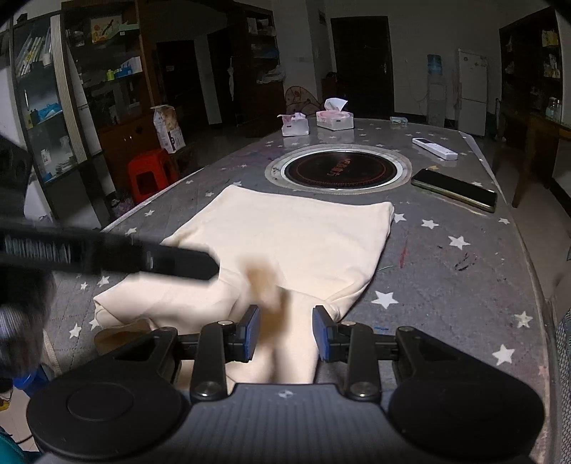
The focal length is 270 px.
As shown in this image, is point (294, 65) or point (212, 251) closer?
point (212, 251)

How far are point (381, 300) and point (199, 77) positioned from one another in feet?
17.840

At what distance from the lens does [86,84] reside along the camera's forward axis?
142.1 centimetres

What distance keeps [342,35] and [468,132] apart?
2781mm

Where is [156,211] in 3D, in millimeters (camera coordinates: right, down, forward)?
(-252, -70, 475)

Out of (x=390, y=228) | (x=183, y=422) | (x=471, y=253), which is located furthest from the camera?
(x=390, y=228)

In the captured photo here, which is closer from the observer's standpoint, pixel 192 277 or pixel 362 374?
pixel 362 374

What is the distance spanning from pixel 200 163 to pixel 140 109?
1186mm

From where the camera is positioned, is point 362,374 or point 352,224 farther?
point 352,224

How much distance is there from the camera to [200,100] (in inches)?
172.54

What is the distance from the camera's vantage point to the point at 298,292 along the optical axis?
10.02 inches

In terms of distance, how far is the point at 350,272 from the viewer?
26.7cm

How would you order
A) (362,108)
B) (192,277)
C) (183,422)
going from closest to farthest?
(183,422), (192,277), (362,108)

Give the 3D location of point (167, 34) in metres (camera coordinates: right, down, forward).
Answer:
(-2.005, -3.636, 3.087)

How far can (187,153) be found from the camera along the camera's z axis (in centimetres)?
232.1

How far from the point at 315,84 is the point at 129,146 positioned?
3109mm

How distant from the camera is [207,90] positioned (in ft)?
14.006

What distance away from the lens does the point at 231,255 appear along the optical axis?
31.8 centimetres

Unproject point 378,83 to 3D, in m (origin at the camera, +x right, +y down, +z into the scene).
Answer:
(1.669, -2.932, 3.894)

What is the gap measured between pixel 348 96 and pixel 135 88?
3.670 m

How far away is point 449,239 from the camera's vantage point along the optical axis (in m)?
0.300

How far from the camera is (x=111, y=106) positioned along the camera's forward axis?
1767 millimetres

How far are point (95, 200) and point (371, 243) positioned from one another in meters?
2.081
